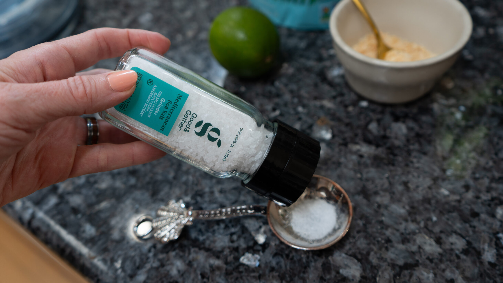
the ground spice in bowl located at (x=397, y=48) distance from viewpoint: 28.2 centimeters
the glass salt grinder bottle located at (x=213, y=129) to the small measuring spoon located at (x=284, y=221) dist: 7.8 centimeters
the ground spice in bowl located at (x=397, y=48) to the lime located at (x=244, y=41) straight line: 11.9 centimeters
